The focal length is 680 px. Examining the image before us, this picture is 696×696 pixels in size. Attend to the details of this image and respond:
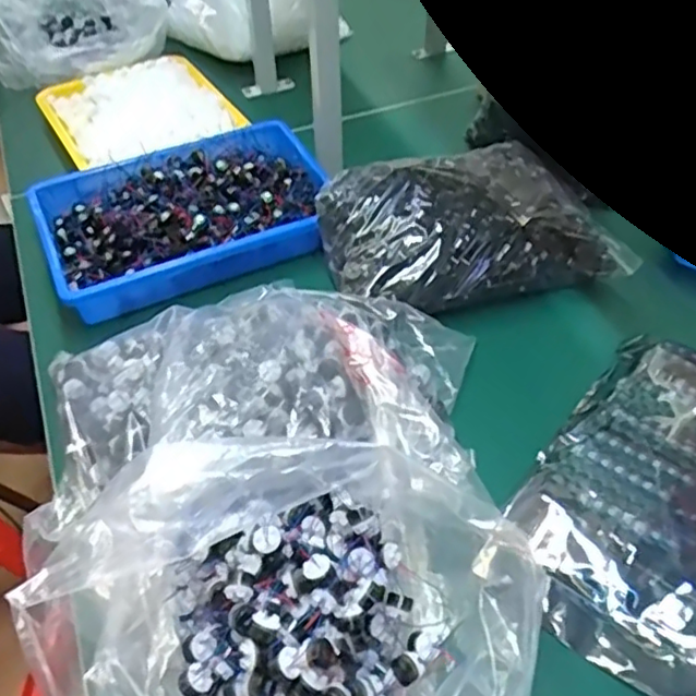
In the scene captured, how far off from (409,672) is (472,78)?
1056 millimetres

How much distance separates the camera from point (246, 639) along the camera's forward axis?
19.87 inches

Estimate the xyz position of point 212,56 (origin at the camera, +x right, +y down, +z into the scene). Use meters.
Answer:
(-0.258, -0.554, 1.295)

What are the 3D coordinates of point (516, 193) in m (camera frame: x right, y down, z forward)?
(0.202, -0.185, 0.819)

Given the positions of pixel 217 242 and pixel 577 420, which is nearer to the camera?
pixel 577 420

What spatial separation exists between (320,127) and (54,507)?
60.2 cm

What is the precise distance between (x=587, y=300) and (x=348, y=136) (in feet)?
1.578

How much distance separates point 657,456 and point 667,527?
0.064 meters

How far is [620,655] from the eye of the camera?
555 mm

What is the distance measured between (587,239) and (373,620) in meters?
0.519

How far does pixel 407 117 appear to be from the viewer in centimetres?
115.2

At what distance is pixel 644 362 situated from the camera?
712mm

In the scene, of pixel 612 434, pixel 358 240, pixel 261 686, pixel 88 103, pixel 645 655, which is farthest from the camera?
pixel 88 103

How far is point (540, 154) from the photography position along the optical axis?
36.02 inches

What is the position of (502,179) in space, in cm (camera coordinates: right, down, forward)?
(18.9, -20.6, 83.3)

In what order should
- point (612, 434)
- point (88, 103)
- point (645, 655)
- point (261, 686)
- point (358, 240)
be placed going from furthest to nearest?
1. point (88, 103)
2. point (358, 240)
3. point (612, 434)
4. point (645, 655)
5. point (261, 686)

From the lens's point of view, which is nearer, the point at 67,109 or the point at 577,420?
the point at 577,420

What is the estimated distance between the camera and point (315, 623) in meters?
0.509

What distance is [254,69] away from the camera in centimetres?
121.0

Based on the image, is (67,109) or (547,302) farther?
(67,109)

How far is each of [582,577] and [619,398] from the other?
201 millimetres

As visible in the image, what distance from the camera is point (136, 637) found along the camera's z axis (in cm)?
50.9

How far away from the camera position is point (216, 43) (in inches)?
47.95
